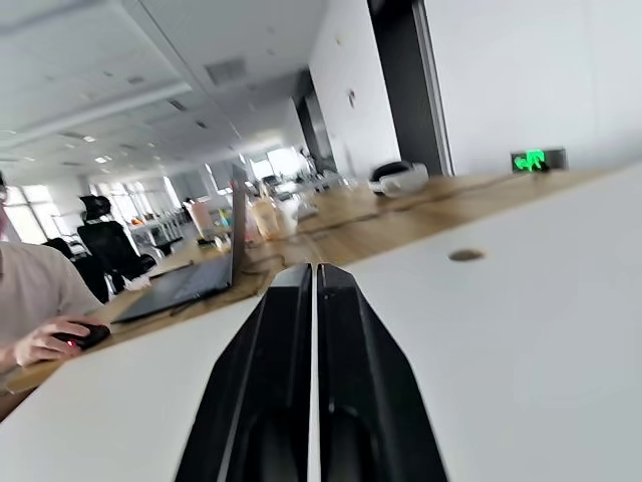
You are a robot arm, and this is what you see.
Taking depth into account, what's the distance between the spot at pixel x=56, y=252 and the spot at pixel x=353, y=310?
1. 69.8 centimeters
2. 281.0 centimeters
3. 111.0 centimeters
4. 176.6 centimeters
3.
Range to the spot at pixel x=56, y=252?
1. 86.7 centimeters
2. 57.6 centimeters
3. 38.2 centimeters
1.
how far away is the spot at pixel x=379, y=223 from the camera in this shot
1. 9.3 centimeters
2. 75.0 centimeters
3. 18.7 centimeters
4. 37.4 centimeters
2.
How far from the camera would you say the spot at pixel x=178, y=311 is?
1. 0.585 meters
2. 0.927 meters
1.
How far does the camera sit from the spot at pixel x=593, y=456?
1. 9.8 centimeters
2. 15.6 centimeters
2.
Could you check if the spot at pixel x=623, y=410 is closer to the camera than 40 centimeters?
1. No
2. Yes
2.
